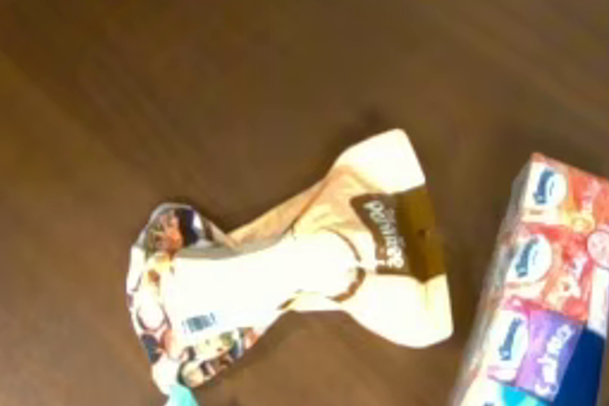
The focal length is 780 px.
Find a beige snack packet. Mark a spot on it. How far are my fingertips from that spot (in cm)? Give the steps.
Where the fingertips would meet: at (219, 405), depth ~ 9.5 cm
Beige snack packet: at (337, 251), depth ~ 51.8 cm
Forward = object depth - fingertip depth = 51.8 - 9.5 = 42.3 cm
Right of the fingertips ~ 7.5 cm
Down from the fingertips ~ 4.7 cm
Total distance = sqrt(forward**2 + right**2 + down**2) = sqrt(42.3**2 + 7.5**2 + 4.7**2) = 43.2 cm
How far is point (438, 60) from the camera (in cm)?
64.1
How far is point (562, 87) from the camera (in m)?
0.625
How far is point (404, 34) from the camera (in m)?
0.655
